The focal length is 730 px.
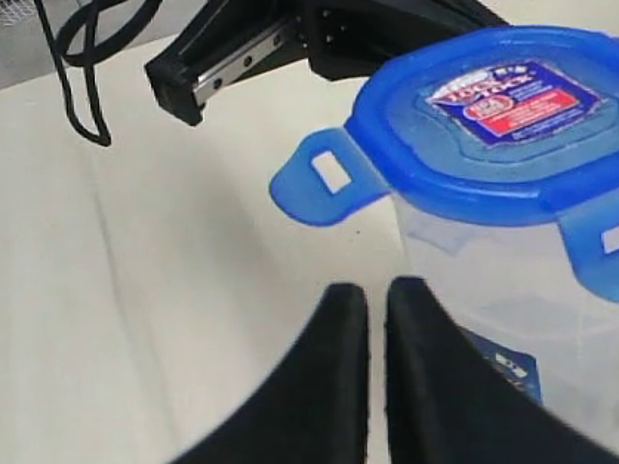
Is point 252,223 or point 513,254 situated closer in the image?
point 513,254

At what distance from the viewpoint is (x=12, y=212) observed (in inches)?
21.16

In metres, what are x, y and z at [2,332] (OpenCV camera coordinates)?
(-0.177, 0.057, 0.442)

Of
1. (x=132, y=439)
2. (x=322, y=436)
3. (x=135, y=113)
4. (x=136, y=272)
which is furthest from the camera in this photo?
(x=135, y=113)

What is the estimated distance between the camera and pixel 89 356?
412 millimetres

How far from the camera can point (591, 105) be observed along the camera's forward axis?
0.182 metres

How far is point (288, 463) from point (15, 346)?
0.401 m

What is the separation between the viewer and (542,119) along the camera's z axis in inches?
7.13

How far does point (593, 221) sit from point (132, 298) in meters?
0.326

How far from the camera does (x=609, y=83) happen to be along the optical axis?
0.614 feet

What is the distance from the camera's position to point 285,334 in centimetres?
39.4

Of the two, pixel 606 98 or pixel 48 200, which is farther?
pixel 48 200

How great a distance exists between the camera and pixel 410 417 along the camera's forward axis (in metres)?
0.085

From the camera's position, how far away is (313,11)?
0.251 meters

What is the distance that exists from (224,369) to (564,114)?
9.86 inches

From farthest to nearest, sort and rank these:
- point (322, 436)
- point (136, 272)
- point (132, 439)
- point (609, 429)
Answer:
1. point (136, 272)
2. point (132, 439)
3. point (609, 429)
4. point (322, 436)

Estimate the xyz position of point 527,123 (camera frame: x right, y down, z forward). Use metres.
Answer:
(0.055, -0.027, 0.181)

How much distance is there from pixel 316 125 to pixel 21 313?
0.236m

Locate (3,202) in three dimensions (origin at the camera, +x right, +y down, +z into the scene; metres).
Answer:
(-0.223, -0.023, 0.550)

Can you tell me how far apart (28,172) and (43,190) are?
0.116 ft

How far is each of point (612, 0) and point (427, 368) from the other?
0.611m

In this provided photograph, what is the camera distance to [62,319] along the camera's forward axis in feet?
1.443

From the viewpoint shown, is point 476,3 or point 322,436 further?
point 476,3
